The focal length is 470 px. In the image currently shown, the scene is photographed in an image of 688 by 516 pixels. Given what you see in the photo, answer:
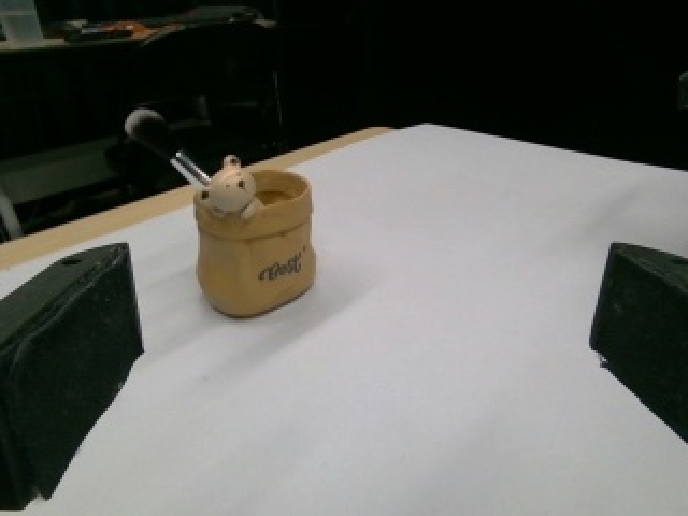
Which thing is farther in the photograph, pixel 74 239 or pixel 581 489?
pixel 74 239

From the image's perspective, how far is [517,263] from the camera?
372 mm

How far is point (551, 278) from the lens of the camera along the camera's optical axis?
353 mm

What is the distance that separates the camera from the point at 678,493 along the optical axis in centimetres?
20.4

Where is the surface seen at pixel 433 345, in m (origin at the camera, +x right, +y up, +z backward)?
(0.055, -0.054, -0.289)

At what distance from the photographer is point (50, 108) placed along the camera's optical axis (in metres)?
1.587

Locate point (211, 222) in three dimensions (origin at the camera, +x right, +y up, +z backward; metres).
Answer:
(-0.081, 0.022, -0.286)

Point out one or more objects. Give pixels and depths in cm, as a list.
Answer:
- makeup brush (164, 145): 28.2 cm
- small tan sack-shaped holder (259, 259): 29.5 cm

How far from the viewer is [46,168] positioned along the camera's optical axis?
1.466 m

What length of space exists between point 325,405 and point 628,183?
17.55 inches

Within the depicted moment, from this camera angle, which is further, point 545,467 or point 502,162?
point 502,162

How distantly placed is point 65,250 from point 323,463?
0.317 metres

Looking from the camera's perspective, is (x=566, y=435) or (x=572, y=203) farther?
(x=572, y=203)

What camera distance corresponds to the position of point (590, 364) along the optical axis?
0.273 m

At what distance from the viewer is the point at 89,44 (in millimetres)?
1028

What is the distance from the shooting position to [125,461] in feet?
0.718

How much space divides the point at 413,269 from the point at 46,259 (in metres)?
0.309

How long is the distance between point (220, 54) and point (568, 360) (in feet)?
3.736
